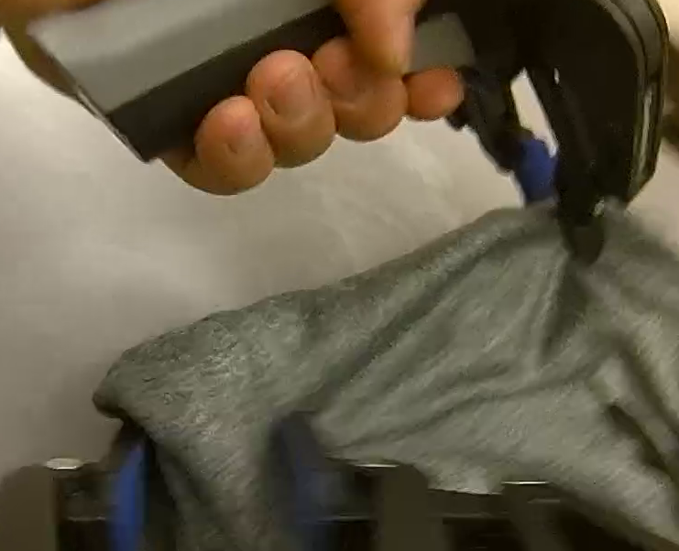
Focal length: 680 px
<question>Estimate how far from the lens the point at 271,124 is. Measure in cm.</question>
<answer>14.2 cm</answer>
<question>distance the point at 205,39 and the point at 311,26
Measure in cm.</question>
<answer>2.3 cm</answer>
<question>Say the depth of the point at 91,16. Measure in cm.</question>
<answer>12.6 cm</answer>
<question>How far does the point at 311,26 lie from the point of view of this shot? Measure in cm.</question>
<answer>13.9 cm</answer>
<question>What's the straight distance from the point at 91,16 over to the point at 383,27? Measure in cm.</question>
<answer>6.0 cm</answer>
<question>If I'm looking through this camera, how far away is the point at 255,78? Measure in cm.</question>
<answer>13.8 cm</answer>
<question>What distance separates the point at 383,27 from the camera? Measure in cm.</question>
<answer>13.5 cm</answer>
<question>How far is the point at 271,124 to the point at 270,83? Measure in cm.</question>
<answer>0.9 cm</answer>
